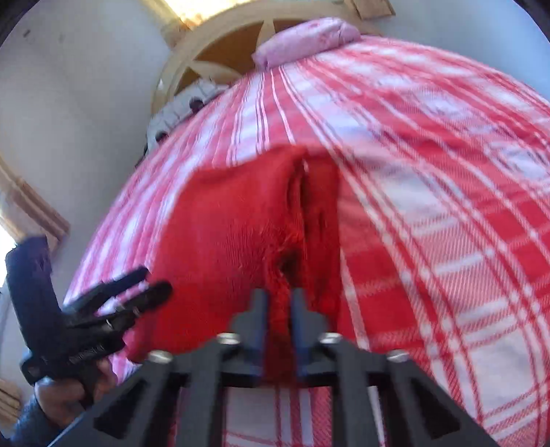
Q1. I want the one farther from the camera, point (x=294, y=241) or point (x=220, y=148). Answer in JSON.
A1. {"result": "point (x=220, y=148)"}

Q2. How far away does point (x=451, y=282) sit from the point where this was shot? Measure in centimeters. Answer in JSON.
A2. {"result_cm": 11.0}

Q3. Point (x=348, y=231) is it farther from camera than point (x=119, y=183)? Answer in JSON.
A3. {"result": false}

Q4. Is point (x=194, y=65) further back in the scene than point (x=126, y=213)? Answer in JSON.
A4. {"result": true}

Q5. So how far is point (x=220, y=148) from point (x=194, y=65)? Measure in centimeters. Answer in JSON.
A5. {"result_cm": 134.3}

Q6. how far between point (x=451, y=282) and point (x=294, y=241)
Measure in centimeters. Answer in JSON.
A6. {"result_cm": 11.0}

